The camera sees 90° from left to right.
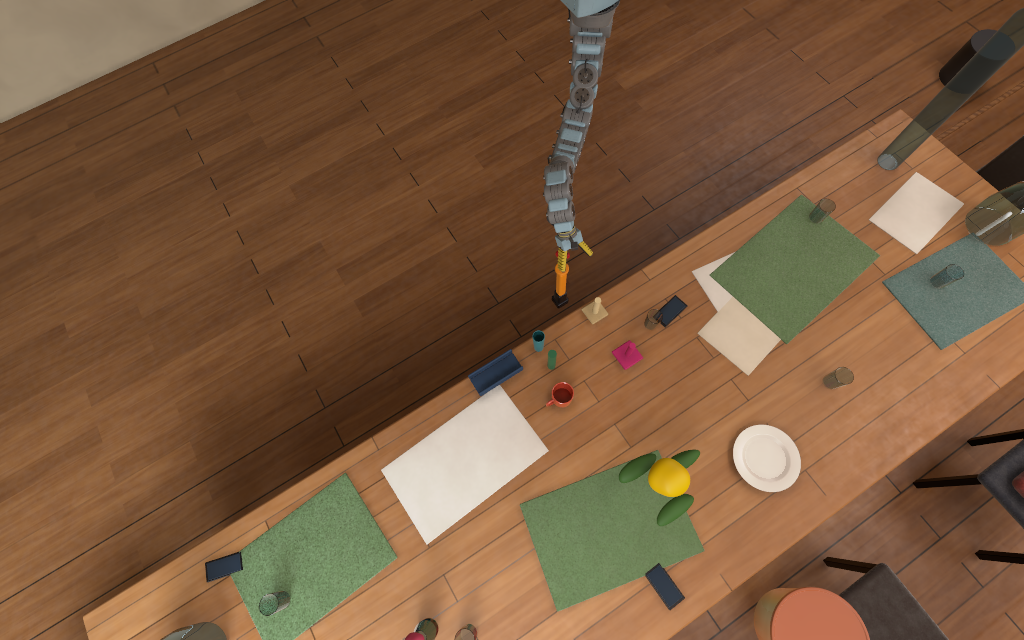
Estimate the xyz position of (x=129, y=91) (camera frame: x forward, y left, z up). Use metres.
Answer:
(3.974, 2.948, 1.761)

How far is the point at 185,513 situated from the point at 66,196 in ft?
8.208

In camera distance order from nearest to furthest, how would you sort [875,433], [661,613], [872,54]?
[661,613] → [875,433] → [872,54]

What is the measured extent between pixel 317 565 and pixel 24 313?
9.624 ft

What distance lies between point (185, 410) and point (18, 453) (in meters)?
0.986

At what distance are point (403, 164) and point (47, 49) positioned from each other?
2740 mm

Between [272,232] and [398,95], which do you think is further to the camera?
[398,95]

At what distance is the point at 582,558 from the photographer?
6.421 feet

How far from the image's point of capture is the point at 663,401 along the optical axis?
7.073 ft

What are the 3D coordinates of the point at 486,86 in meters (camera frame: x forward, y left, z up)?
(3.806, 0.188, 1.724)

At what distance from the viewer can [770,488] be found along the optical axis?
78.76 inches

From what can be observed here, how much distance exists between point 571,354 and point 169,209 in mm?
3084

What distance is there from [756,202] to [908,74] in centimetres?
233.3

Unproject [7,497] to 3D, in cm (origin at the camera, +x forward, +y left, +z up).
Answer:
(293.5, 287.2, -101.1)

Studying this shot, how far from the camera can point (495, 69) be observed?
3.859 metres

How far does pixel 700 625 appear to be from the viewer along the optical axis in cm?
253.9

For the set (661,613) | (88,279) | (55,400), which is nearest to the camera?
(661,613)

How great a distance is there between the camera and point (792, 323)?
223.6 centimetres

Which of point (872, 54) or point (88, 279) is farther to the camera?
point (872, 54)

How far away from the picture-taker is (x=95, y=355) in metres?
3.214

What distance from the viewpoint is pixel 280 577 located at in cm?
198.9

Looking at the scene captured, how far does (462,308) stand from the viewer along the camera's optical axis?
319.6 centimetres

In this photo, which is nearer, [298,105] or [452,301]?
[452,301]
